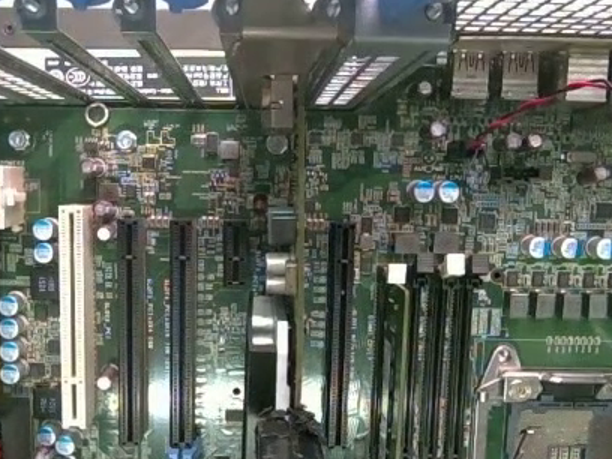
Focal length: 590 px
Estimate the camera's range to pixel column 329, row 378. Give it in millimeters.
It's 234 millimeters away.

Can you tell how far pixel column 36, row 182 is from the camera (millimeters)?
Approximately 222 millimeters.

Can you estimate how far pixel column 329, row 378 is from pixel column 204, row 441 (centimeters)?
That's roughly 5.7 centimeters.

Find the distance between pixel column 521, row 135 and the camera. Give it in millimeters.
It's about 235 millimeters away.

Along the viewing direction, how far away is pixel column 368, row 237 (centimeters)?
I'd estimate 23.4 centimeters.

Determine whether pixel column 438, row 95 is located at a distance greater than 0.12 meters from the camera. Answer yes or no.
Yes.

